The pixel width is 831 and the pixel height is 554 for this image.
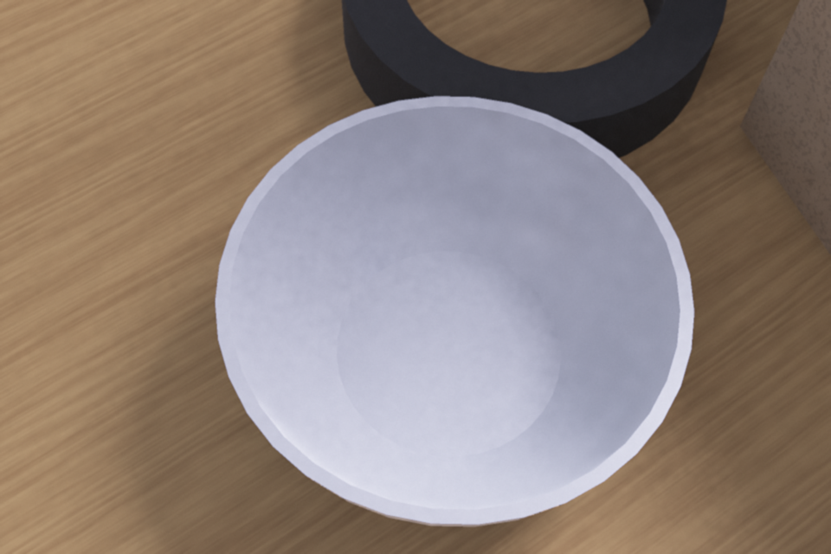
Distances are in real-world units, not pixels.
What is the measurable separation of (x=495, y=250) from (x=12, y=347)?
12.6 cm

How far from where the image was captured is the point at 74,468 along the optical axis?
0.26 meters

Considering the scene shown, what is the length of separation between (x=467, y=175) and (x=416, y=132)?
0.060 feet

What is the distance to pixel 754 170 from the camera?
0.30 meters

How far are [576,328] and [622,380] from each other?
22mm

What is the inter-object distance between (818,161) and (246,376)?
156 mm

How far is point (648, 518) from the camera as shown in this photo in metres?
0.25

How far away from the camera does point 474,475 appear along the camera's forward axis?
0.808ft

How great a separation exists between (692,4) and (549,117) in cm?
6.7

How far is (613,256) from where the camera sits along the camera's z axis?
0.26 meters

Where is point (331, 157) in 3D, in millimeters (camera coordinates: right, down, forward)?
(-20, -29, 260)

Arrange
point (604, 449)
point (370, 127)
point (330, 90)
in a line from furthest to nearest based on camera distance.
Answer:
point (330, 90), point (370, 127), point (604, 449)

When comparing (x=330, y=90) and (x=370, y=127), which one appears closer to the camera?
(x=370, y=127)

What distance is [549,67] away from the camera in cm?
31.3

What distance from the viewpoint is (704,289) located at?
0.28m

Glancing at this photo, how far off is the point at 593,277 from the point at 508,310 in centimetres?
2.3

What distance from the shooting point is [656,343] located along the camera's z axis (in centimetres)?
24.3

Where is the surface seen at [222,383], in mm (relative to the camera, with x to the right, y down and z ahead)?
(-48, 27, 266)

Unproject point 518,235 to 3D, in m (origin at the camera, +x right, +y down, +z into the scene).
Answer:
(0.027, -0.011, 0.276)

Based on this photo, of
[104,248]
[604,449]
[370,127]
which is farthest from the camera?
[104,248]

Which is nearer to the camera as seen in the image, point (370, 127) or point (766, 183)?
point (370, 127)

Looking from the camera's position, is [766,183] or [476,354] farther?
[766,183]

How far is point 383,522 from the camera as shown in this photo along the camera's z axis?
9.84 inches
